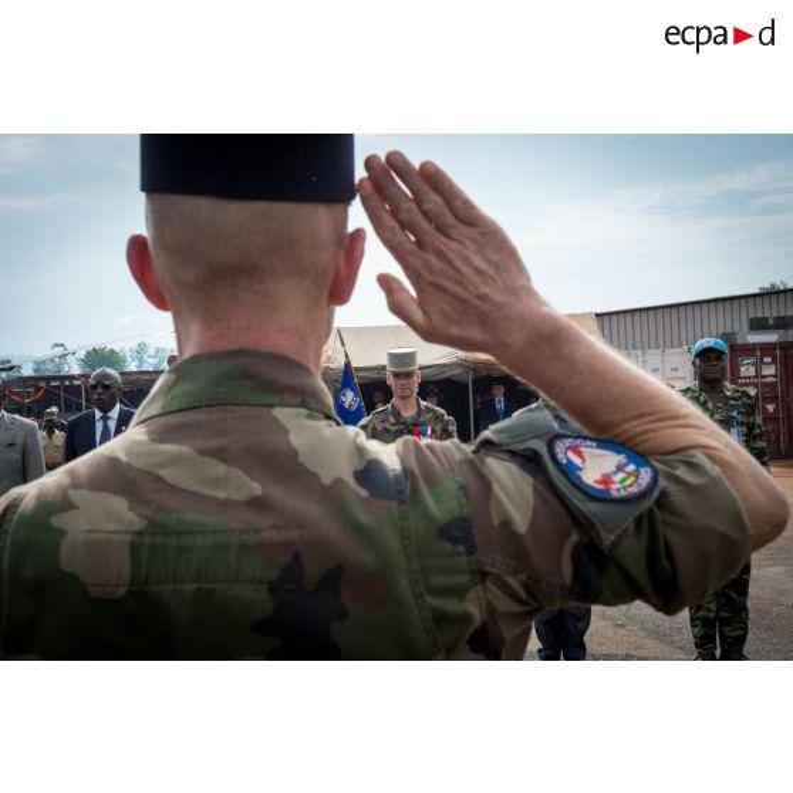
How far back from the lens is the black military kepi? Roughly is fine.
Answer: 101 cm
